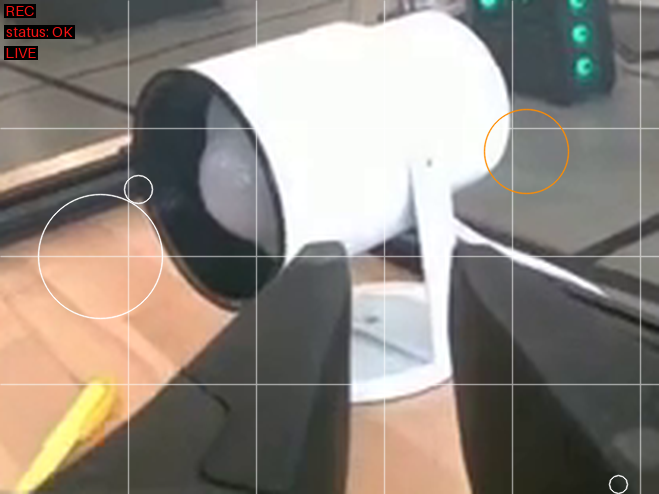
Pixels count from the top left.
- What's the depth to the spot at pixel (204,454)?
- About 6.4 cm
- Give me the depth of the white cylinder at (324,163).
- About 41.7 cm
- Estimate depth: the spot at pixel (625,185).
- About 287.4 cm
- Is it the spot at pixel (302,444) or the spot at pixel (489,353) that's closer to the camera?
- The spot at pixel (302,444)
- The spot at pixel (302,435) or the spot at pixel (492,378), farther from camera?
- The spot at pixel (492,378)
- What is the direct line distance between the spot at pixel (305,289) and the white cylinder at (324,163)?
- About 32.9 cm
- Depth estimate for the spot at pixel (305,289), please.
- About 9.1 cm
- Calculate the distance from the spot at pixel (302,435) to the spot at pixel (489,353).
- About 3.2 cm
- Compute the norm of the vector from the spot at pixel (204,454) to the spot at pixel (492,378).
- About 3.7 cm
